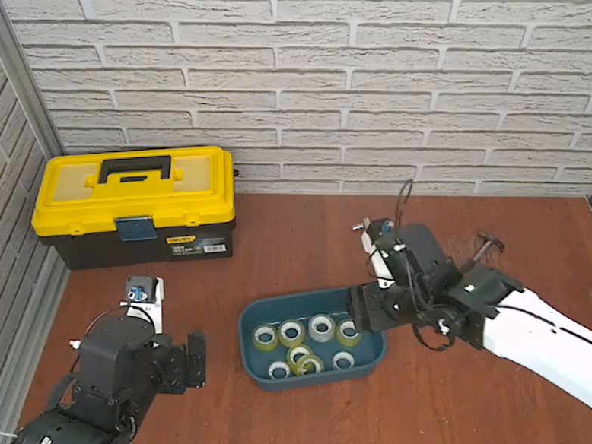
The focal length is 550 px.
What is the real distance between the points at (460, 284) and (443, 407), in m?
0.407
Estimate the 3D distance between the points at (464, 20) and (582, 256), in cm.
53.8
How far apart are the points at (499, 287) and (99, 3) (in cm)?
79.9
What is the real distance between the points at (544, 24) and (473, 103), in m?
0.186
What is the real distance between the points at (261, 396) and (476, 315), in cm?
48.5
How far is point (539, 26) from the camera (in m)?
0.963
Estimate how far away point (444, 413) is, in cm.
91.9
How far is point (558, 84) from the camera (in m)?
1.056
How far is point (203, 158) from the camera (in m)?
1.062
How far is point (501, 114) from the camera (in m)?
1.108
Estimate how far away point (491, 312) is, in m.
0.558
